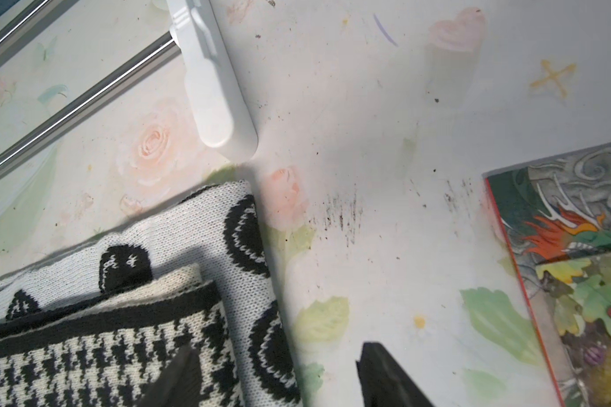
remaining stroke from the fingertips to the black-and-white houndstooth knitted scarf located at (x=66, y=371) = 9 cm.
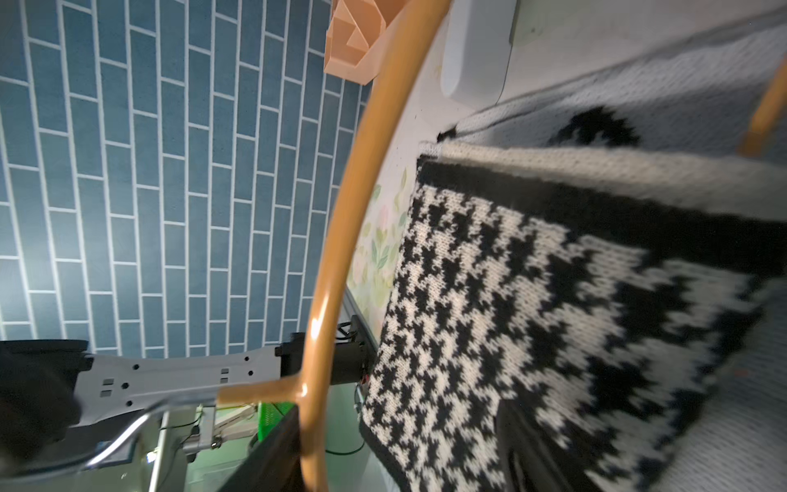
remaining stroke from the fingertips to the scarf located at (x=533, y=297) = 6 cm.
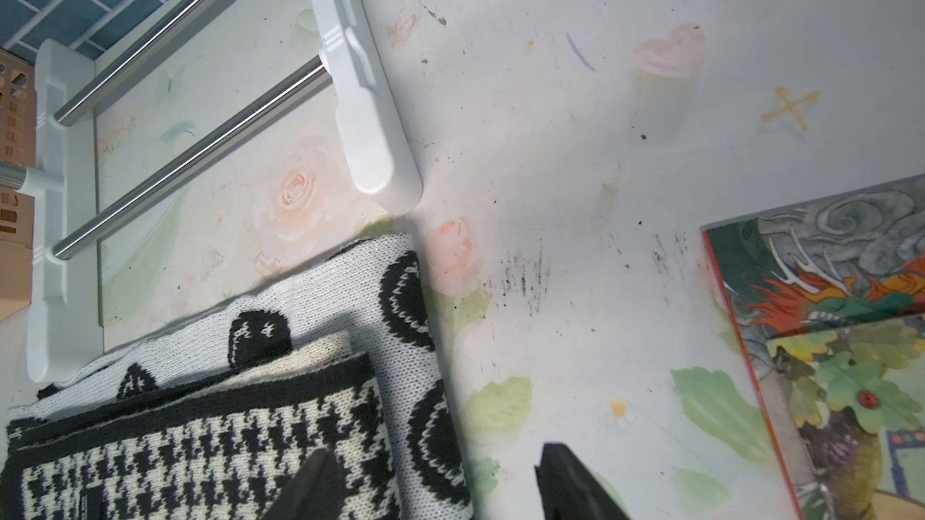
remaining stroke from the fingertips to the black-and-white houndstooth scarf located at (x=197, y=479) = 9 cm.
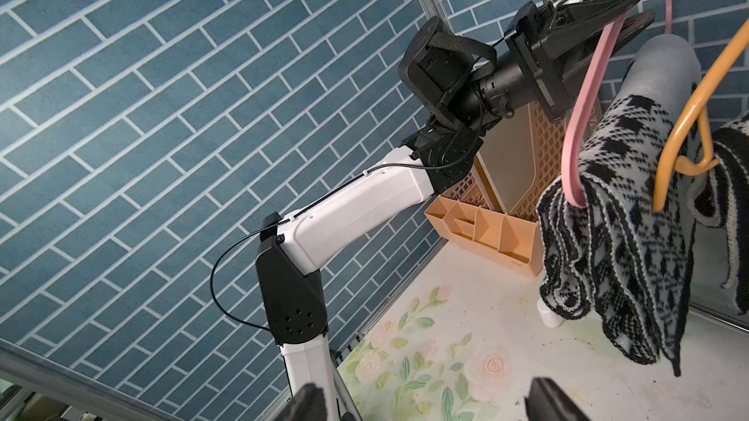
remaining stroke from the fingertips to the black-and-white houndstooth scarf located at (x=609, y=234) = 13 cm.
